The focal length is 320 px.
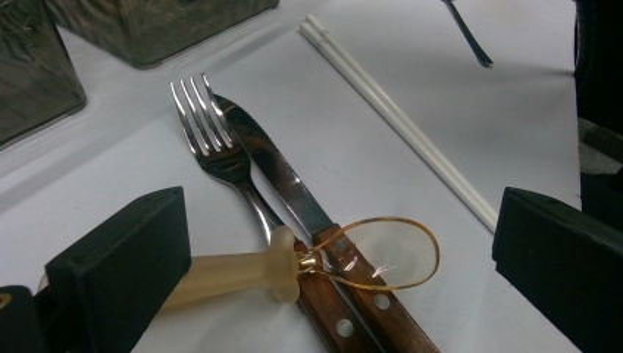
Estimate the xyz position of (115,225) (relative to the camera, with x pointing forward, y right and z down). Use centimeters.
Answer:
(6.4, -4.0, 1.0)

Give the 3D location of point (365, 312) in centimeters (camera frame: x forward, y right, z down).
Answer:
(11.4, 1.9, 4.8)

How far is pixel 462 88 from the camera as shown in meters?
0.24

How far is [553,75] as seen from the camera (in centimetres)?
28.4

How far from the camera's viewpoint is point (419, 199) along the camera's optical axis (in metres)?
0.17

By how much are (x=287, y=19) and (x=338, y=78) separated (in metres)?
0.09

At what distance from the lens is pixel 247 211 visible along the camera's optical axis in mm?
144

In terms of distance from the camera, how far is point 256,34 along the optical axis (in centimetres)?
24.6

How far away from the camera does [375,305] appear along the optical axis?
4.49 inches

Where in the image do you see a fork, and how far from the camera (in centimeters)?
[213, 140], 16.4 centimeters

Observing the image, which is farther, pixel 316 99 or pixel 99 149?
pixel 316 99

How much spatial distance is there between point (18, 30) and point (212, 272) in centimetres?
12.8

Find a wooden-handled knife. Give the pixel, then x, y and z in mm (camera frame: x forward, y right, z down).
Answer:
[294,193], at (148, -8, 8)

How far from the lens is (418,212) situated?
0.16 meters

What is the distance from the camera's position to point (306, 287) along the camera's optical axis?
115mm

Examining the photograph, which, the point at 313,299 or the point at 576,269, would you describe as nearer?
the point at 576,269

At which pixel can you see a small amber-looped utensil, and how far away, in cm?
(382, 255), 14.0 cm

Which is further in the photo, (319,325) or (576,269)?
(319,325)

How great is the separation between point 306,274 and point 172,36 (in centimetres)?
17.2

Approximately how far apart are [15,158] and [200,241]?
0.314 feet
